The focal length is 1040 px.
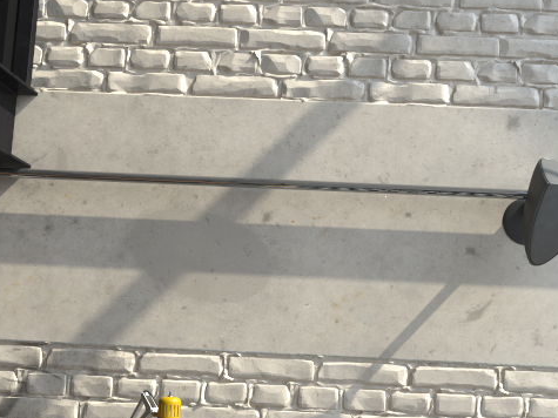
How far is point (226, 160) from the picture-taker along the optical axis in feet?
10.5

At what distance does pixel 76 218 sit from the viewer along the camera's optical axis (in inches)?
128

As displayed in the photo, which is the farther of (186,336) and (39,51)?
(39,51)

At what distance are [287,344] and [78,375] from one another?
0.64 m

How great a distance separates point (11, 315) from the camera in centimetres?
321

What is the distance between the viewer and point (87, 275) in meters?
3.21

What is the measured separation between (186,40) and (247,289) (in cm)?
81

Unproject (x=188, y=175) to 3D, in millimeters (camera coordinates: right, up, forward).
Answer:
(-271, 101, 3178)

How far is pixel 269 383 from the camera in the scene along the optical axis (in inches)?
122

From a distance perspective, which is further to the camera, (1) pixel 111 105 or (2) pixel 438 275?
(1) pixel 111 105

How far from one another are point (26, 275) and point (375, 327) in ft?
3.52

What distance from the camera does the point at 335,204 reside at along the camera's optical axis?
10.3ft

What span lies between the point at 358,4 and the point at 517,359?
120cm

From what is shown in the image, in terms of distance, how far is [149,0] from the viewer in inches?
131

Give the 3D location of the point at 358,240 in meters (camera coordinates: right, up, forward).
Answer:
(0.24, -0.09, 3.13)

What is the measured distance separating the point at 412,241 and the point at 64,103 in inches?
45.9

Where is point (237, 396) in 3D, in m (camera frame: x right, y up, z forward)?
(-0.12, -0.56, 3.09)

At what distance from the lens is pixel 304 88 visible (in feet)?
10.6

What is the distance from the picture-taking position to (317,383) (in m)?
3.08

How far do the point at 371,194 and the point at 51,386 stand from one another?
3.68 ft

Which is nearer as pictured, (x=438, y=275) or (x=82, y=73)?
(x=438, y=275)
